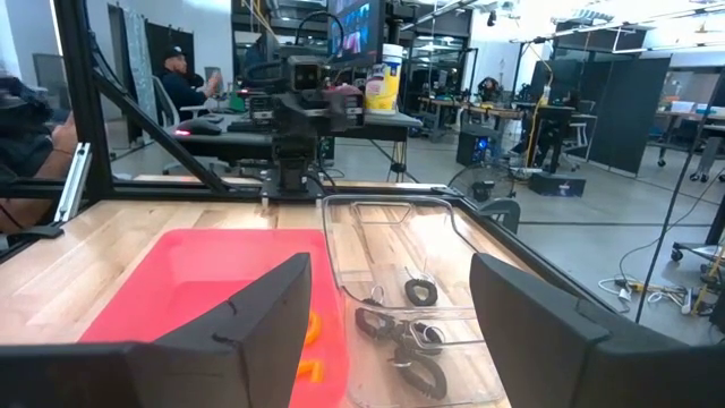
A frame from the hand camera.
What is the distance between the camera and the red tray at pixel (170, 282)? Approximately 422 millimeters.
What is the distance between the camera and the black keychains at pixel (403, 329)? Approximately 399 millimeters.
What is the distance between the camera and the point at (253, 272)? Approximately 458 millimeters.
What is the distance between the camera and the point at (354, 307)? Approximately 432 millimeters.
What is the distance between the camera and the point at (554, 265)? Approximately 545 millimeters.
